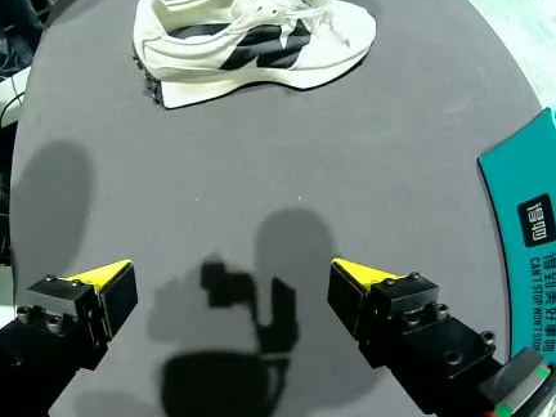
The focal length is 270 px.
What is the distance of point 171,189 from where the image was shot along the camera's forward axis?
25.4 centimetres

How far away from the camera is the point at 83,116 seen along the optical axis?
25.9 centimetres

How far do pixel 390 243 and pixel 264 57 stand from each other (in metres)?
0.23

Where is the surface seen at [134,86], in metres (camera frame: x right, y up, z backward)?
(-0.172, 0.145, -0.274)

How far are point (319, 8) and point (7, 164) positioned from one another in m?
0.80

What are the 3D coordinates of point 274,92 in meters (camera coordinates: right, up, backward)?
(-0.001, 0.130, -0.289)

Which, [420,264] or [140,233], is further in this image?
[420,264]

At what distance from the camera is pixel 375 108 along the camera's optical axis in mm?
297

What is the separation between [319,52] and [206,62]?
12.3 cm

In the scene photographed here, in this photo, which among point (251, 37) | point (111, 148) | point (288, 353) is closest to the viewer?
point (251, 37)

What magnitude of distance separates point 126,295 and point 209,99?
242 millimetres

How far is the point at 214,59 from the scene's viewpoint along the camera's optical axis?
219 millimetres

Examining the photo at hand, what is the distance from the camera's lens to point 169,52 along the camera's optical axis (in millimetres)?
200

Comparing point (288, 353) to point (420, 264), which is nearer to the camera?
point (288, 353)

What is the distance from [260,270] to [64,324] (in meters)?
0.20

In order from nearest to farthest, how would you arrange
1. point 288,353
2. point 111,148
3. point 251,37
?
point 251,37
point 288,353
point 111,148

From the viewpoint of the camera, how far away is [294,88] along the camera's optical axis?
0.29m

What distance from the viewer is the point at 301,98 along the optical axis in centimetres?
28.9

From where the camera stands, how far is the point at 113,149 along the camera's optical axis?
0.26 metres

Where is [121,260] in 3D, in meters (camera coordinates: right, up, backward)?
(-0.150, -0.056, -0.234)

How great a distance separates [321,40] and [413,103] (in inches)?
5.88

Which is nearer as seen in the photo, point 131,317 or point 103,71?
point 131,317

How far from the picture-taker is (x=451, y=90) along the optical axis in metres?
0.32
